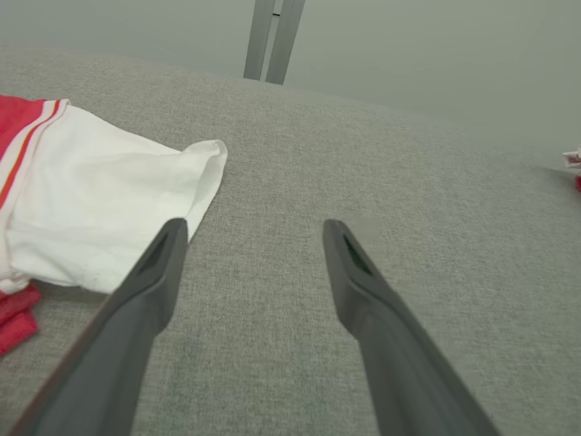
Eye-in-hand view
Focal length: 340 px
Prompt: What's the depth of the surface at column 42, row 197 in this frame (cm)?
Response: 15.7 cm

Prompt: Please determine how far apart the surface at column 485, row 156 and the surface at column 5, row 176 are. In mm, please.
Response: 375 mm

